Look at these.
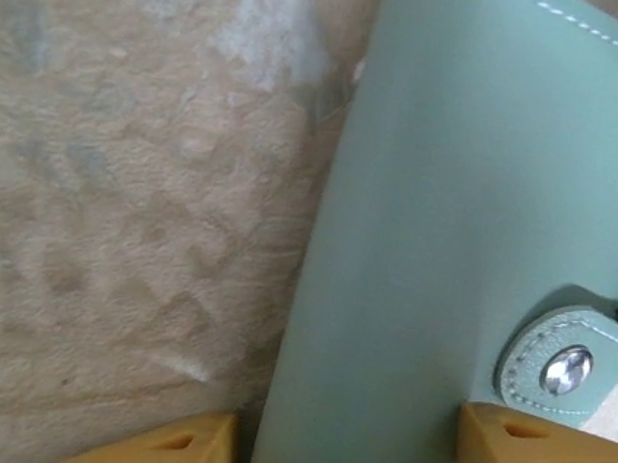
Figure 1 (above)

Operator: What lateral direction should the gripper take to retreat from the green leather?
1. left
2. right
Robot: 1.
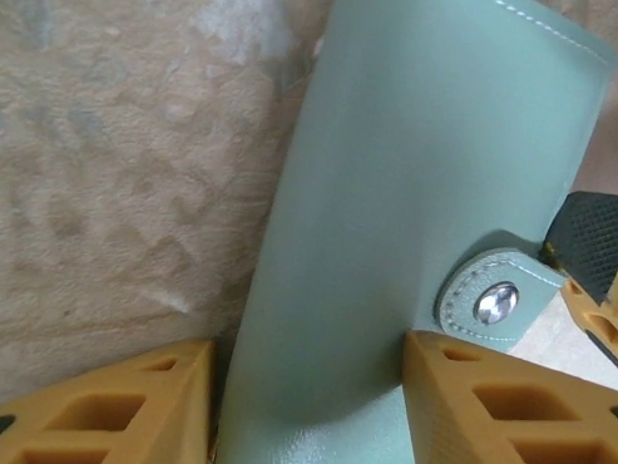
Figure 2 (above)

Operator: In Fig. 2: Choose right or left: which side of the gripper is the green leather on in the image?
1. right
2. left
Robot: 1.
